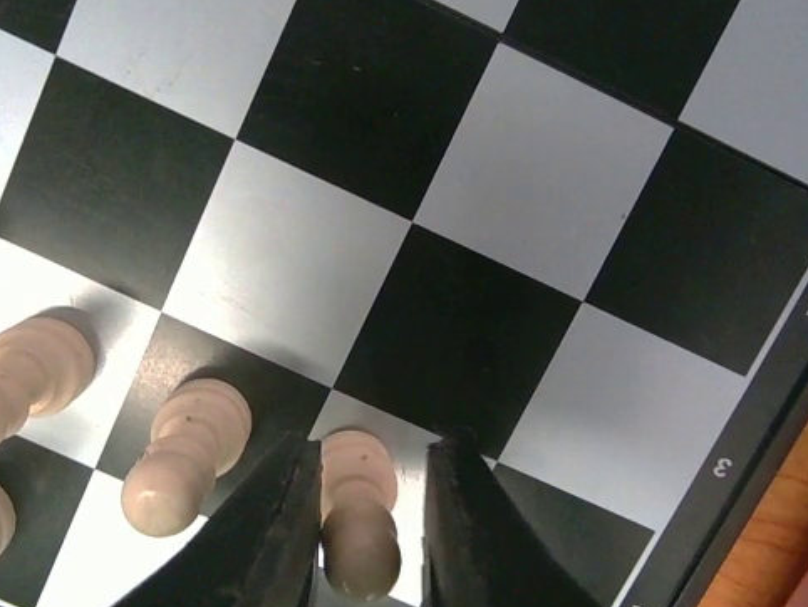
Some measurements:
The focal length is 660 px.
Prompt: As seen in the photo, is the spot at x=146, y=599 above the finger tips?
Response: no

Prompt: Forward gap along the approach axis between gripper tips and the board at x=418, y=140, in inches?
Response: approximately 1.2 inches

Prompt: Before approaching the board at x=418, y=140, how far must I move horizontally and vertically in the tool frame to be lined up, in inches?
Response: right by 0.2 inches, up by 1.6 inches

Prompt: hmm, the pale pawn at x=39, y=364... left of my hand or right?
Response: left

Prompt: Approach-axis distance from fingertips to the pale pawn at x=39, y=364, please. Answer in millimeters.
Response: approximately 9 millimeters

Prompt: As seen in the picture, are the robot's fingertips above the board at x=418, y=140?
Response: no

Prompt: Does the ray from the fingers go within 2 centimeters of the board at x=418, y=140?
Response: no

